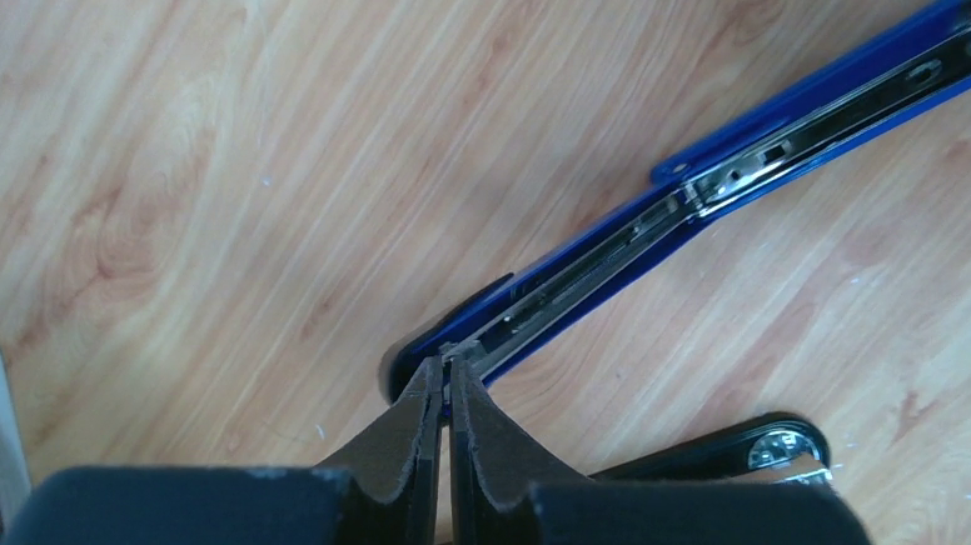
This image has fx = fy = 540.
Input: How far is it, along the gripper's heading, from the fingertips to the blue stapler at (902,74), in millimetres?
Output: 107mm
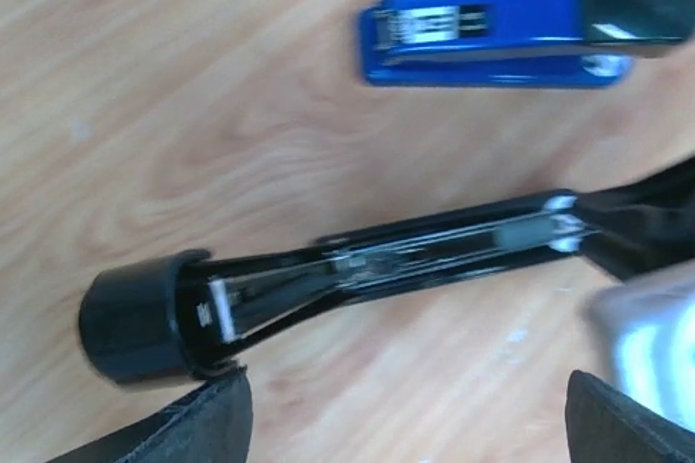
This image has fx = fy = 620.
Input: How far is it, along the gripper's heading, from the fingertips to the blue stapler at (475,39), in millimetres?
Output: 166mm
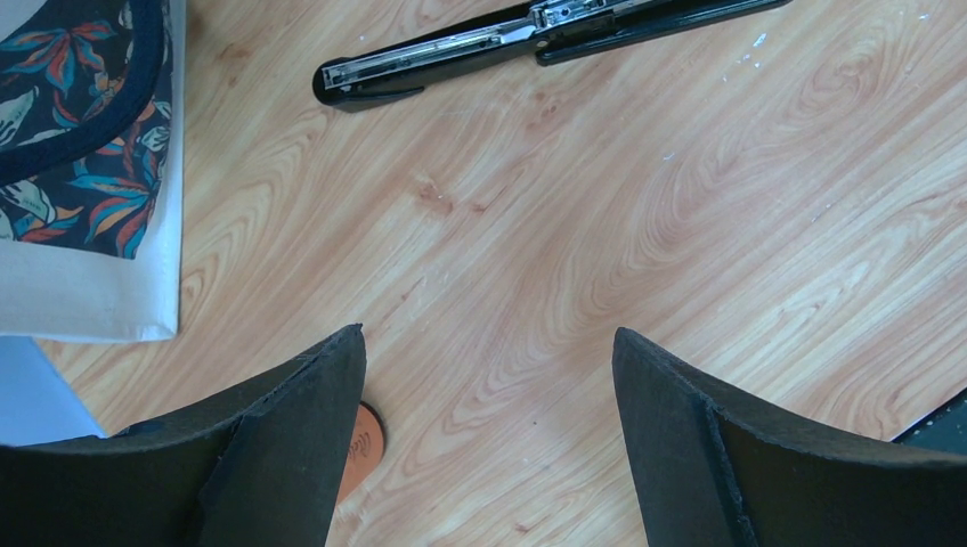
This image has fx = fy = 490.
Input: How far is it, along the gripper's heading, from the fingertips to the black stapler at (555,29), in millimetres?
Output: 199mm
